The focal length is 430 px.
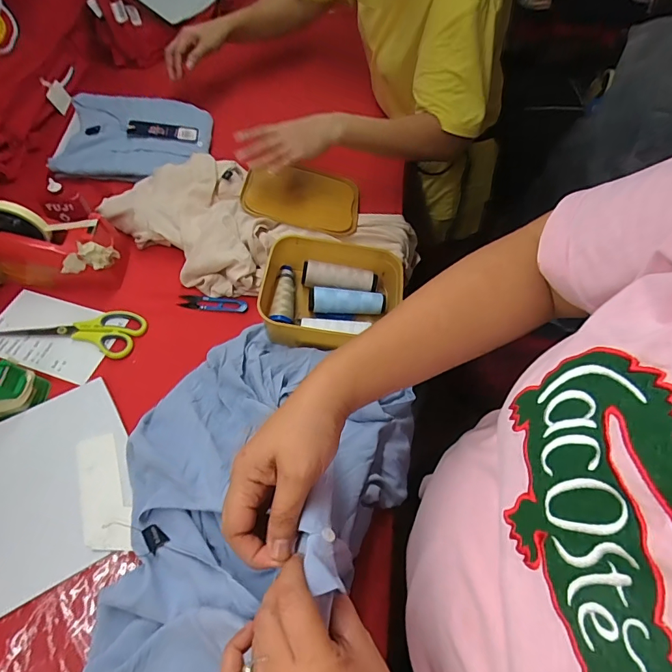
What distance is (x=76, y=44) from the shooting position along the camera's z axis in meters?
0.871

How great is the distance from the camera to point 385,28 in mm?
744

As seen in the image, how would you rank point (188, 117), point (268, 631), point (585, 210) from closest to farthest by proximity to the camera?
point (268, 631) < point (585, 210) < point (188, 117)

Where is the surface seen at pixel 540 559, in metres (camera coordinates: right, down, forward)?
(0.101, 0.110, 0.209)

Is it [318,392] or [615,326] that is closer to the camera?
[615,326]

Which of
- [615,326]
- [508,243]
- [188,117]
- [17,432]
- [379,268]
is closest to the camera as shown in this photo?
[615,326]

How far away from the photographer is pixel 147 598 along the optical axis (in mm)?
425

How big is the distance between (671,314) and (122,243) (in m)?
0.665

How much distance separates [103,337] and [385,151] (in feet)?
1.788

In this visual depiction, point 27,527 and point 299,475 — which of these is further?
point 27,527

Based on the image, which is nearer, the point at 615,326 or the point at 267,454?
the point at 615,326

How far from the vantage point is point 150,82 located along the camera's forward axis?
0.895 meters

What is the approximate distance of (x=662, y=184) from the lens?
0.260m

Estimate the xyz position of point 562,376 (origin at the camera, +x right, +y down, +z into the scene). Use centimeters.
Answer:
(12.3, 2.2, 23.1)

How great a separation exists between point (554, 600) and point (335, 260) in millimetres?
533

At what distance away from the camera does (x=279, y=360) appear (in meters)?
0.570

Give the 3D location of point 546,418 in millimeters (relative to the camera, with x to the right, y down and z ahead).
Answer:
(113, 44, 230)

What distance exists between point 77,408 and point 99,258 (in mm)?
205

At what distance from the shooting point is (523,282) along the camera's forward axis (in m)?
0.350

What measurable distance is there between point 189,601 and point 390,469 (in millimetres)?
260

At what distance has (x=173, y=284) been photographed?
25.88 inches

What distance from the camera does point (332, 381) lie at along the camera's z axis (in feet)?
1.125

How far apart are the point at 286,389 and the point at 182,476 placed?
15.5 cm
